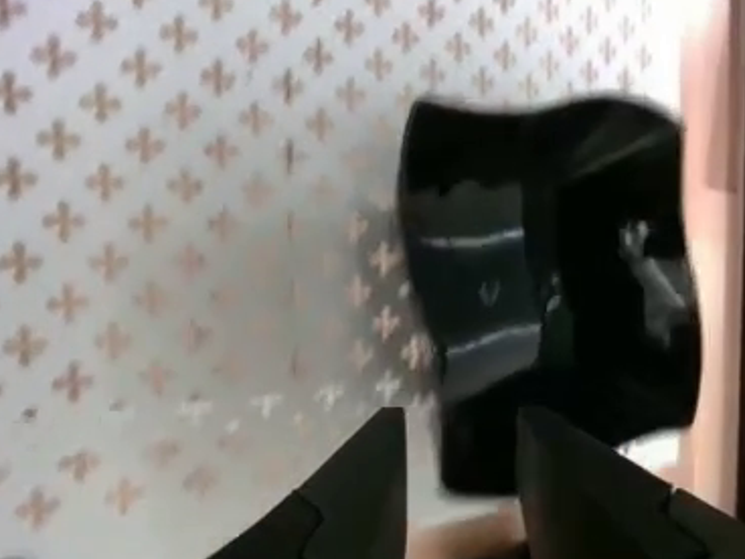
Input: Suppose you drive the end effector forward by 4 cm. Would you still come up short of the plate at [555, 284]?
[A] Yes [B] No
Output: [A]
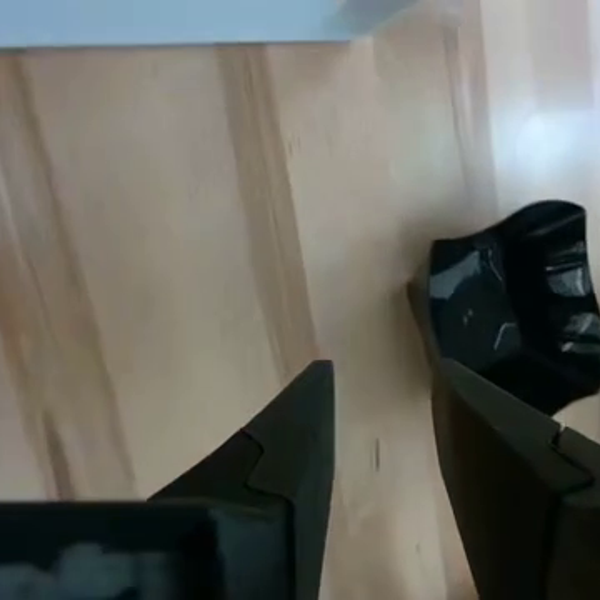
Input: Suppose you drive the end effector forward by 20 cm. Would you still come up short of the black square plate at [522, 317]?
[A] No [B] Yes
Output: [A]
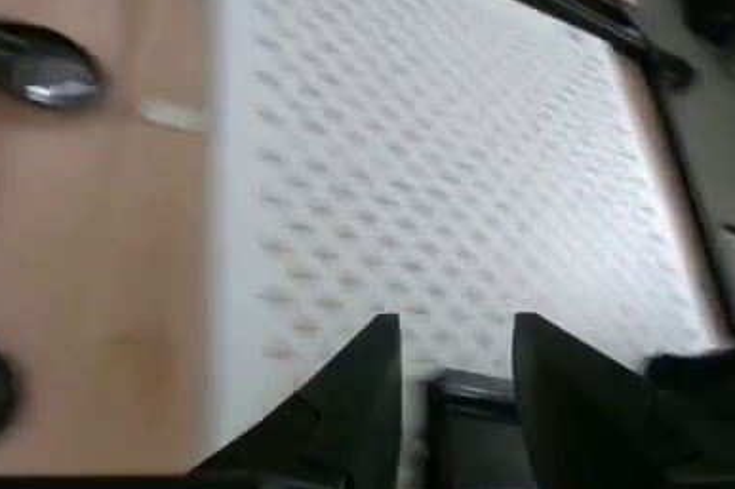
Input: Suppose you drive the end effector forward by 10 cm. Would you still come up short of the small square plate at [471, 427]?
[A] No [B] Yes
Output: [A]
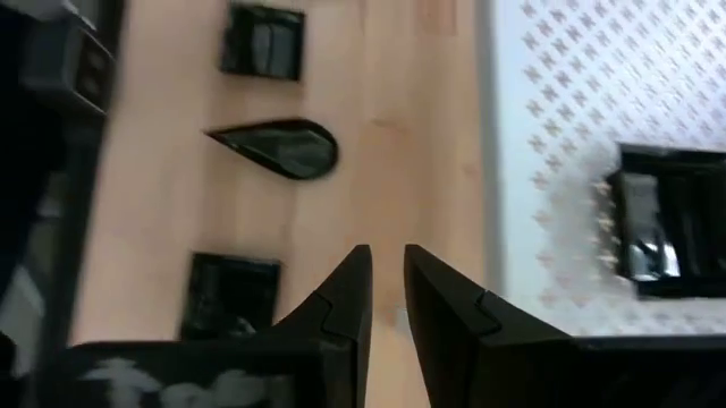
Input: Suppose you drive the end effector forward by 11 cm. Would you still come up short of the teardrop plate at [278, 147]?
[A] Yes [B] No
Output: [A]
